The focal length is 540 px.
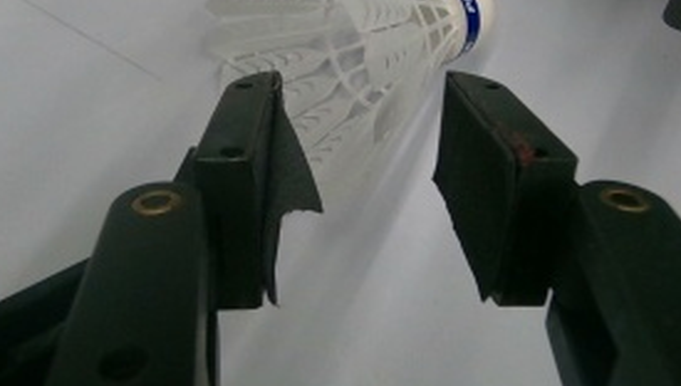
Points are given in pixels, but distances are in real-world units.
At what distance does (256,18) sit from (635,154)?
0.134 m

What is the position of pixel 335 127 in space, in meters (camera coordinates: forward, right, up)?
(0.154, -0.001, 0.019)

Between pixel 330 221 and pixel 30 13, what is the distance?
0.100m

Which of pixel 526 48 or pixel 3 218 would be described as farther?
pixel 526 48

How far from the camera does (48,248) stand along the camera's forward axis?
0.134 meters

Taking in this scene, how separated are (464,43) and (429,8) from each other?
18 millimetres

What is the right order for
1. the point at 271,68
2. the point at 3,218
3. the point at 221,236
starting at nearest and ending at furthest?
the point at 221,236 < the point at 3,218 < the point at 271,68

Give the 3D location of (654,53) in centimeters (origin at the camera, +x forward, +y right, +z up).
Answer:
(19.3, 11.5, 5.1)

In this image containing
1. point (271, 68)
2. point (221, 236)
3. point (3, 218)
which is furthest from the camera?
point (271, 68)

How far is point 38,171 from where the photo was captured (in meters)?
0.136

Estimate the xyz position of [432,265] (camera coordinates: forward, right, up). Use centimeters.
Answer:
(15.8, 2.6, -2.1)

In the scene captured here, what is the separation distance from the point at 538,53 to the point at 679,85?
5.8cm

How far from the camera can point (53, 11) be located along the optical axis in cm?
14.3

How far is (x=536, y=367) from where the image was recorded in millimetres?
161

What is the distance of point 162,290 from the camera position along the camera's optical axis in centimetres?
6.1

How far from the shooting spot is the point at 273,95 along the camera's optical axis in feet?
0.331

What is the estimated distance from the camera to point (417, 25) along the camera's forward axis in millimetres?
132

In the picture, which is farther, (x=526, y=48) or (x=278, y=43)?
(x=526, y=48)

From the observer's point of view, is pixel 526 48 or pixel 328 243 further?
pixel 526 48

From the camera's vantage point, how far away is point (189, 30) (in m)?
0.152

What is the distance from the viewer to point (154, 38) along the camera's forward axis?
0.488 feet

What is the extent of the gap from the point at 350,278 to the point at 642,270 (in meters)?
0.094

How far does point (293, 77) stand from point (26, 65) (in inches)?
2.82
